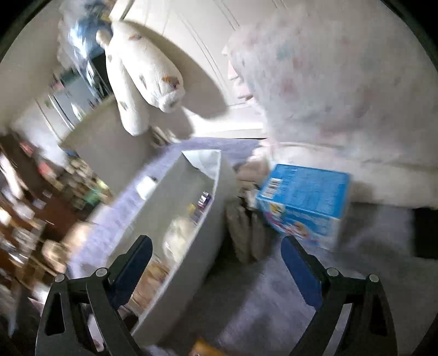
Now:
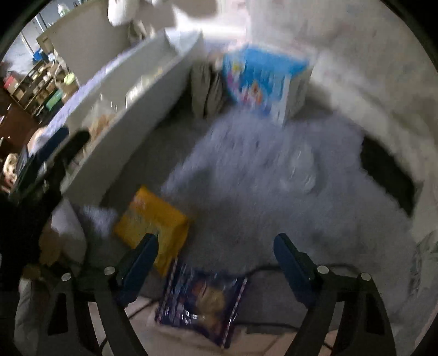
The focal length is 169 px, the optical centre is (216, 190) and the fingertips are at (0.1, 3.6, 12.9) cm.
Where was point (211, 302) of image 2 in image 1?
out of view
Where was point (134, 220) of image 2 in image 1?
out of view
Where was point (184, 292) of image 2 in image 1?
out of view
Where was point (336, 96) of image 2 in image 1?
[380, 188]
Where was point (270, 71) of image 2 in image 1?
[312, 215]
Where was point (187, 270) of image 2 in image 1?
out of view
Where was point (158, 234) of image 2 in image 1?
out of view
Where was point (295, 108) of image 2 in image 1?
[342, 225]
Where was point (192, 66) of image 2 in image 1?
[225, 207]
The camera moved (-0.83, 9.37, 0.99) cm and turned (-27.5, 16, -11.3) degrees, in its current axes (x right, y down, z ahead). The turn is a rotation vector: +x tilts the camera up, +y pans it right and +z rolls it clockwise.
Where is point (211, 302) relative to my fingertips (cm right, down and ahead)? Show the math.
In image 1: out of view, so can't triangulate
Estimated depth ≈ 13.9 cm
Right of the camera ≈ -0.5 cm
Down from the camera ≈ 10.9 cm
Offset = (right, down, depth) - fingertips = (-0.5, 10.9, 13.9) - (0.1, 3.6, 12.9) = (-0.6, 7.3, 1.0) cm
Between the fingers? no
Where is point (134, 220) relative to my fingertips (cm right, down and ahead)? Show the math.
In image 1: out of view, so can't triangulate
Estimated depth ≈ 17.3 cm
Right of the camera ≈ -9.4 cm
Down from the camera ≈ 3.4 cm
Offset = (right, down, depth) - fingertips = (-9.4, 3.4, 17.3) - (0.1, 3.6, 12.9) = (-9.5, -0.2, 4.4) cm
Between the fingers? no
